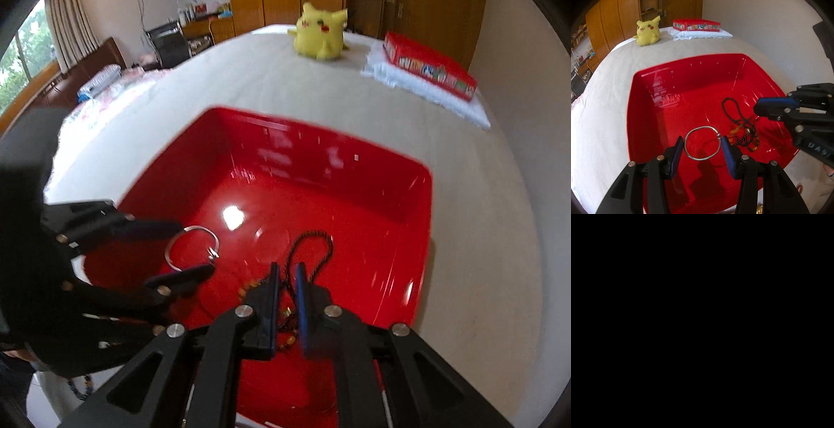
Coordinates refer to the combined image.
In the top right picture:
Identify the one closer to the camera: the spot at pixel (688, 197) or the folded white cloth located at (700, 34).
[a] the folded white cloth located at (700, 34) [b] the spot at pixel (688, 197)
b
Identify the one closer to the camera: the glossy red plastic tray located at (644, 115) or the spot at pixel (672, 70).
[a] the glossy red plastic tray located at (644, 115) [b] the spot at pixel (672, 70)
a
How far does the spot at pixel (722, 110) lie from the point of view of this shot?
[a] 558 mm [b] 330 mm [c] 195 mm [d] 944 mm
c
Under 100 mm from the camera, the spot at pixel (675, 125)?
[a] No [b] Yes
a
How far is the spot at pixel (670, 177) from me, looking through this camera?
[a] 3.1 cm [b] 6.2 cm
b
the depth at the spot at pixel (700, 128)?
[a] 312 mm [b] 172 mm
b
